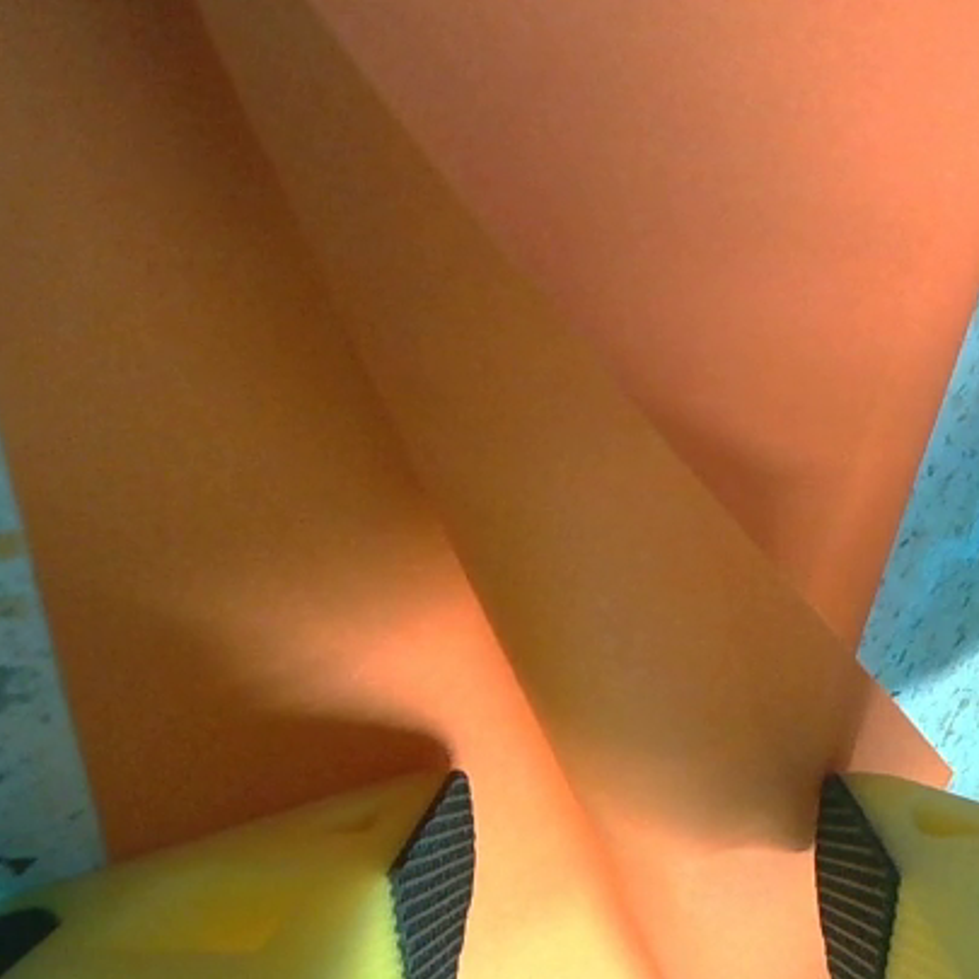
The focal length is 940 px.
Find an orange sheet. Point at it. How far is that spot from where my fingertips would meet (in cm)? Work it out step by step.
Where the fingertips would meet: pixel (641, 815), depth: about 9.3 cm
Orange sheet: pixel (271, 629), depth: about 6.9 cm
Ahead = object depth - fingertip depth = 6.9 - 9.3 = -2.4 cm
Right of the fingertips: about -2.8 cm
Down from the fingertips: about -2.2 cm
Distance = sqrt(ahead^2 + right^2 + down^2) = sqrt((-2.4)^2 + (-2.8)^2 + (-2.2)^2) = 4.3 cm
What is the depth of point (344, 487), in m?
0.07
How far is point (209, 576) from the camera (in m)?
0.06
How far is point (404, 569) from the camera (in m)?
0.07
